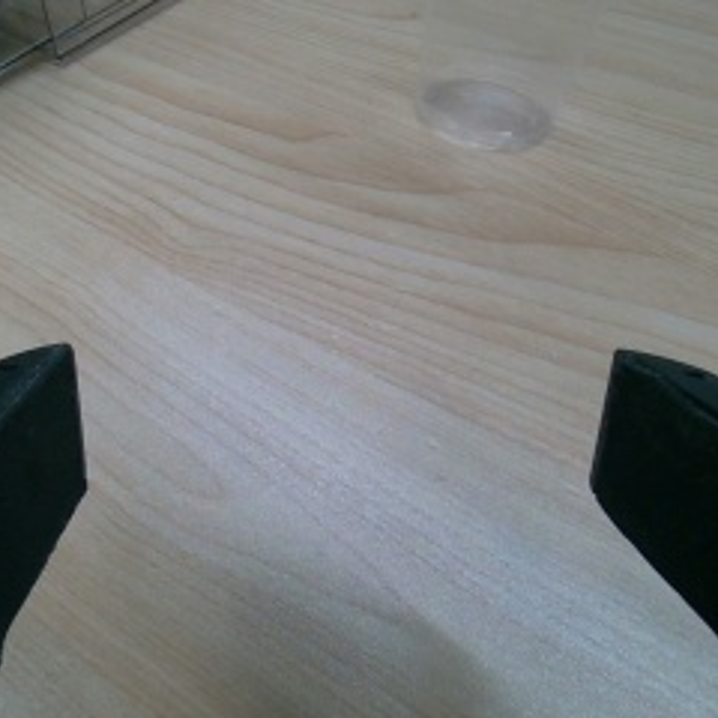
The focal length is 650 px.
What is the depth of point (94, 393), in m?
0.161
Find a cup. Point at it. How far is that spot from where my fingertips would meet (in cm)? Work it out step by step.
Where the fingertips would meet: pixel (334, 408), depth ≈ 11.2 cm
Cup: pixel (501, 46), depth ≈ 19.8 cm
Forward = object depth - fingertip depth = 19.8 - 11.2 = 8.6 cm
Right of the fingertips ≈ 5.8 cm
Down from the fingertips ≈ -10.5 cm
Distance = √(forward² + right² + down²) = √(8.6² + 5.8² + (-10.5)²) = 14.8 cm
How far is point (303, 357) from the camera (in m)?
0.169
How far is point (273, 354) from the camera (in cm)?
16.9
